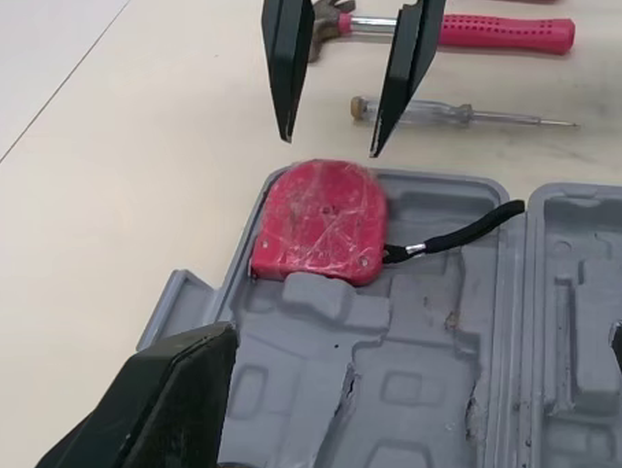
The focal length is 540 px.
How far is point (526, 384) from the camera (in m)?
0.195
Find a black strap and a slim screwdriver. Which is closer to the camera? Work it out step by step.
Black strap: pixel (461, 235), depth ≈ 23.9 cm
Slim screwdriver: pixel (461, 113), depth ≈ 30.7 cm
Compare the depths: 23.9 < 30.7
Answer: black strap
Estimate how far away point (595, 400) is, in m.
0.198
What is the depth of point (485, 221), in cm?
23.7
